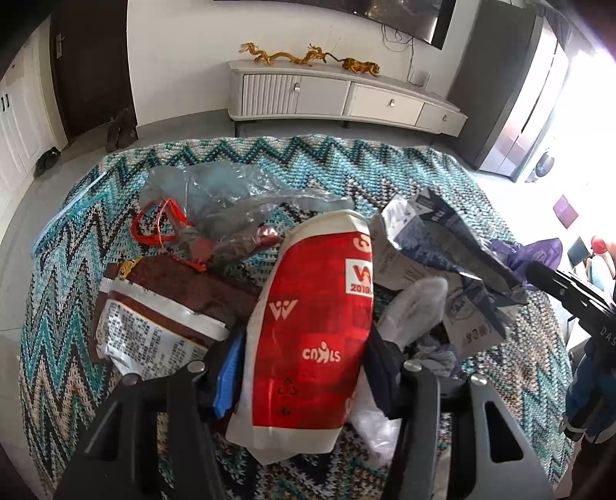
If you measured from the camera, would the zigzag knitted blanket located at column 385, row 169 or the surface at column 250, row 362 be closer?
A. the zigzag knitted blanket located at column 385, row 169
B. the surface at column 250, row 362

B

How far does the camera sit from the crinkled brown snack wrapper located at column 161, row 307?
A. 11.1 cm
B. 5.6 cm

A

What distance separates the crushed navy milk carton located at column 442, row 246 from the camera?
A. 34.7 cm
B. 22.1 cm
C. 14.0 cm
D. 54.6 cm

C

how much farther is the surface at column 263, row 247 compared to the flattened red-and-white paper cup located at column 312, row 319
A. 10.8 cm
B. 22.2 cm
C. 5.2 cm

C

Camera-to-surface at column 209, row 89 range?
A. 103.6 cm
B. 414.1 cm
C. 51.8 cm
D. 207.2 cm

A

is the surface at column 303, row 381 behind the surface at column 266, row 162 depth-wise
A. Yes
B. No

B

